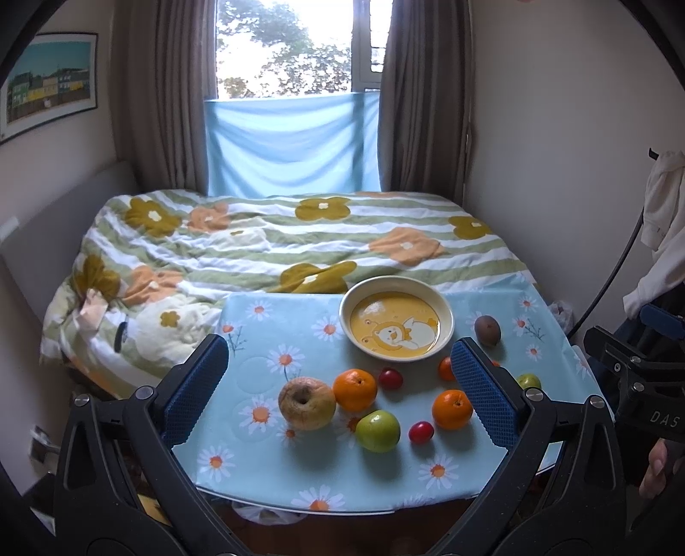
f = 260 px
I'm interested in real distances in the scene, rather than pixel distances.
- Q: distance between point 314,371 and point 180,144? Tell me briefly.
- It's about 1525 millimetres.
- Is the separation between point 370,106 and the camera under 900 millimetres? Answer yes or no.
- No.
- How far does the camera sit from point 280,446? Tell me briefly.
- Maybe 276 millimetres.
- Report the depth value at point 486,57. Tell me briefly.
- Roughly 963 millimetres.
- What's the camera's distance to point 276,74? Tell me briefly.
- Looks like 1279 millimetres.
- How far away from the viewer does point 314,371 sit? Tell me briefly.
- About 380 millimetres.
